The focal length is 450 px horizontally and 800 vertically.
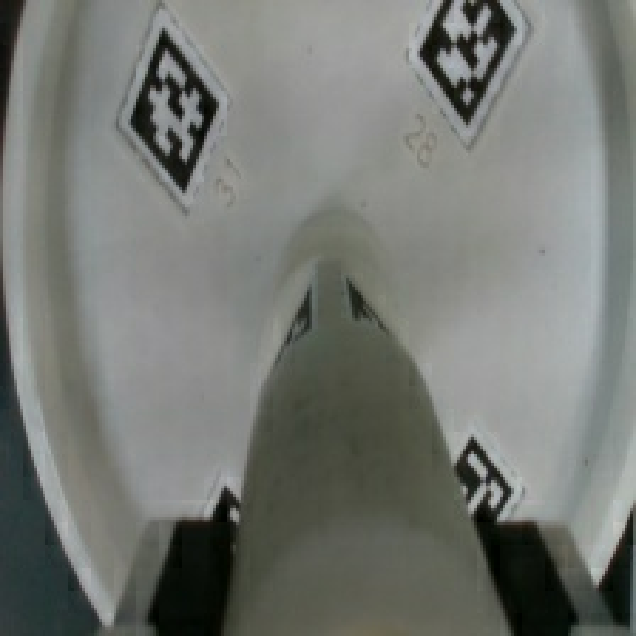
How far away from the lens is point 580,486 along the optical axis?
15.6cm

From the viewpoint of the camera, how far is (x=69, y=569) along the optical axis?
0.18m

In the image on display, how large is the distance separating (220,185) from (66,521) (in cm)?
8.6

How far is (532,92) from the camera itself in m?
0.13

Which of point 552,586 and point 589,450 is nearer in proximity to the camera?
point 552,586

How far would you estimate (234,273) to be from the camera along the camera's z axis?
14.7 cm

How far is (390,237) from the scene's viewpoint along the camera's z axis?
0.471 feet

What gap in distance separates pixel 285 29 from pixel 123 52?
48mm

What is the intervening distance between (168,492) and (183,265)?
5.0cm

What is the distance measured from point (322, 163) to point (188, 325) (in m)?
0.05

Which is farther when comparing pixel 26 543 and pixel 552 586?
pixel 26 543

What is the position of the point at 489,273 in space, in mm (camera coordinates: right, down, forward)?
(54, -7, 145)

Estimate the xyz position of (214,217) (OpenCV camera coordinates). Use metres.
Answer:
(-0.035, -0.017, 0.143)

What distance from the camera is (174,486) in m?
0.16

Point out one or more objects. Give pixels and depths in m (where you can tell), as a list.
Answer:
- cylinder (342, 455)
- disc (114, 313): 0.150 m

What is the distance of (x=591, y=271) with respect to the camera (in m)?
0.14

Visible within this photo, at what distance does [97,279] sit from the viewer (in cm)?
14.7

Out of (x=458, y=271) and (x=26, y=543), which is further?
(x=26, y=543)
